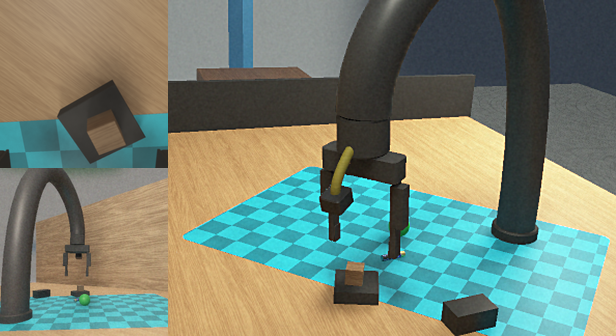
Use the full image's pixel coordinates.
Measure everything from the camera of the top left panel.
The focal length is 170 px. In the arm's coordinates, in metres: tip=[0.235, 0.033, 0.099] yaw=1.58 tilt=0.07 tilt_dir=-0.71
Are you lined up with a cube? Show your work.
Cube: at (105, 132)
Where the gripper would land: (85, 114)
Offset right in the picture ~ 0.018 m
Offset up in the picture ~ -0.005 m
Picture right, in the arm's axes = (cos(yaw), sin(yaw)) = (cos(1.58), sin(1.58)) = (-0.009, 1.000)
Picture up, in the arm's axes = (-sin(yaw), cos(yaw)) = (-1.000, -0.009)
Move = offset right * picture right + offset up * picture up = 0.018 * (-0.009, 1.000) + (-0.005) * (-1.000, -0.009) = (0.005, 0.018) m
Goal = tip + move = (0.235, 0.033) + (0.005, 0.018) = (0.240, 0.051) m
Distance to move = sqrt(0.005**2 + 0.018**2) = 0.019 m
Lined up (within 0.02 m)? 0.019 < 0.02, so yes
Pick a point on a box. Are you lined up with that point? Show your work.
Box: at (94, 107)
Where the gripper would land: (85, 114)
Offset right in the picture ~ 0.009 m
Offset up in the picture ~ 0.008 m
Picture right, in the arm's axes = (cos(yaw), sin(yaw)) = (cos(1.58), sin(1.58)) = (-0.009, 1.000)
Picture up, in the arm's axes = (-sin(yaw), cos(yaw)) = (-1.000, -0.009)
Move = offset right * picture right + offset up * picture up = 0.009 * (-0.009, 1.000) + 0.008 * (-1.000, -0.009) = (-0.008, 0.009) m
Goal = tip + move = (0.235, 0.033) + (-0.008, 0.009) = (0.227, 0.042) m
Distance to move = sqrt((-0.008)**2 + 0.009**2) = 0.012 m
Lined up (within 0.02 m)? 0.012 < 0.02, so yes
